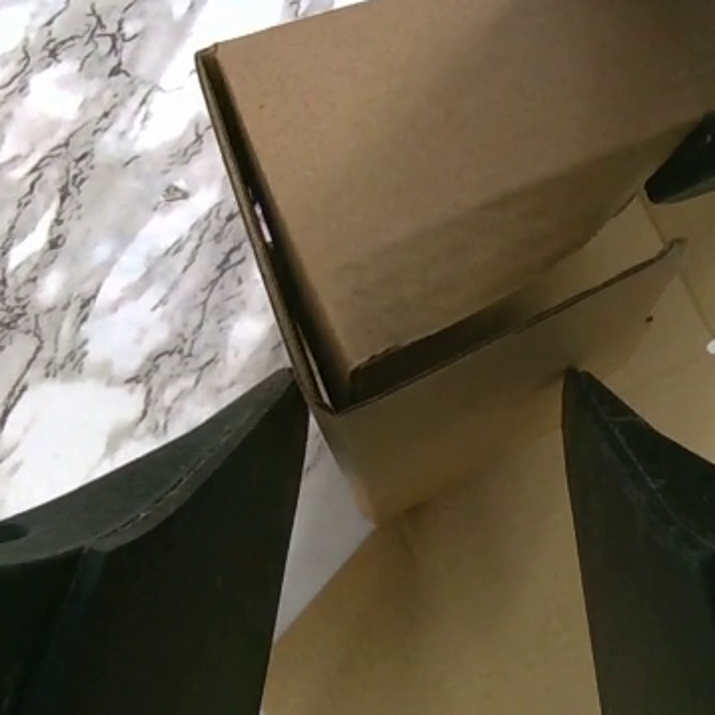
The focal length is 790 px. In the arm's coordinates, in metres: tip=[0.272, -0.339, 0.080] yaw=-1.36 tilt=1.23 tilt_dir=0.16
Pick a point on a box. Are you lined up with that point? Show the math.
Box: at (442, 146)
Going straight down, the gripper lands at: (433, 389)
Gap right in the image ≈ -0.003 m
Gap up in the image ≈ 0.026 m
Image right, in the arm's axes = (cos(yaw), sin(yaw)) = (cos(-1.36), sin(-1.36)) = (0.209, -0.978)
Image up, in the arm's axes = (-sin(yaw), cos(yaw)) = (0.978, 0.209)
Move = gap right · image right + gap up · image up = -0.003 · (0.209, -0.978) + 0.026 · (0.978, 0.209) = (0.025, 0.008) m
Target = tip + move = (0.272, -0.339) + (0.025, 0.008) = (0.297, -0.331) m
Length of the move = √(0.025² + 0.008²) = 0.026 m
Lined up (within 0.02 m)? 0.026 ≥ 0.02, so no
